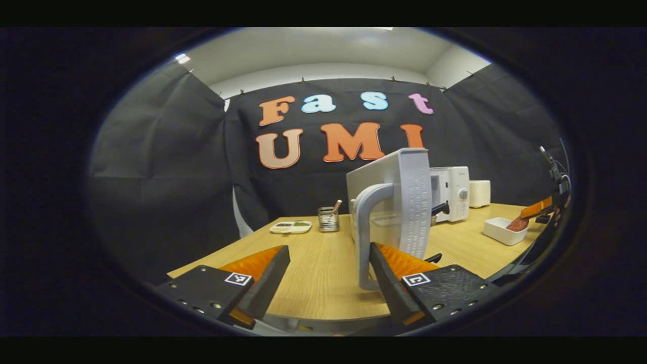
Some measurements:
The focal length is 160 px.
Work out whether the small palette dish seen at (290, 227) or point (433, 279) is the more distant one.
The small palette dish seen at (290, 227)

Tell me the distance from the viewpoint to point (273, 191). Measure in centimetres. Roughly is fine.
102 cm

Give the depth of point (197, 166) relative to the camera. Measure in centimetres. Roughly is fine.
73 cm

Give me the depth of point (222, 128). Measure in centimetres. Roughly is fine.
100 cm

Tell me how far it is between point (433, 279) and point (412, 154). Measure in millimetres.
119 mm

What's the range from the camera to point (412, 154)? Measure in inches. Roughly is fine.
5 in

